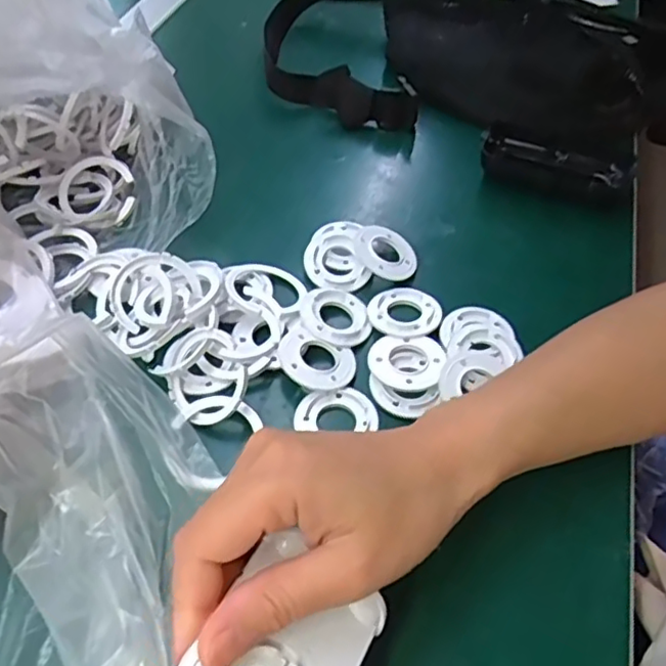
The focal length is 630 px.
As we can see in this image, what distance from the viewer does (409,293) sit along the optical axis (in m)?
0.402

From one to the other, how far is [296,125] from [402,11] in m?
0.210

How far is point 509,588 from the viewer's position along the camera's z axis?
29.1 centimetres

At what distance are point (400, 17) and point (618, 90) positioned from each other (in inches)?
8.82

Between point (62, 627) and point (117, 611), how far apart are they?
2.4 centimetres

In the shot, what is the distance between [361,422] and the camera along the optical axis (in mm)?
344

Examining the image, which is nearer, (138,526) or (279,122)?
(138,526)

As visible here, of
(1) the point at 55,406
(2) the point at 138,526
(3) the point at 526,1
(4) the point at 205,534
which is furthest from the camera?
(3) the point at 526,1

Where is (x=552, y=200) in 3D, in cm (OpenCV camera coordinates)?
(16.9, -10.2, 47.7)

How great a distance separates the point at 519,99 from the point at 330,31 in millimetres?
222

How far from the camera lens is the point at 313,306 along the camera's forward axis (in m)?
0.382

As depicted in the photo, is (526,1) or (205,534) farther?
(526,1)

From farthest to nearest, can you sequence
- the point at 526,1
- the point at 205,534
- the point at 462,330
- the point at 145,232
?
the point at 526,1 → the point at 145,232 → the point at 462,330 → the point at 205,534

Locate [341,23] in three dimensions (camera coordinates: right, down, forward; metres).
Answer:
(0.009, -0.313, 0.633)

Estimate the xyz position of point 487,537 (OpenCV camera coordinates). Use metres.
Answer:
(0.073, 0.097, 0.300)

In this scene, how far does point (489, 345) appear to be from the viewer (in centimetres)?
37.5

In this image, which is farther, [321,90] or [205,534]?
[321,90]

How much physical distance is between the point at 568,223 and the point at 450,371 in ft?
0.622

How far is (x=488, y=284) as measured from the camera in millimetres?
464

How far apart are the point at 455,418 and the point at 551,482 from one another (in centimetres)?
7.4

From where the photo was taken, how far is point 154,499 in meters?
0.308

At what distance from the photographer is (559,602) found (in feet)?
0.947

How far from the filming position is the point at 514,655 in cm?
27.8
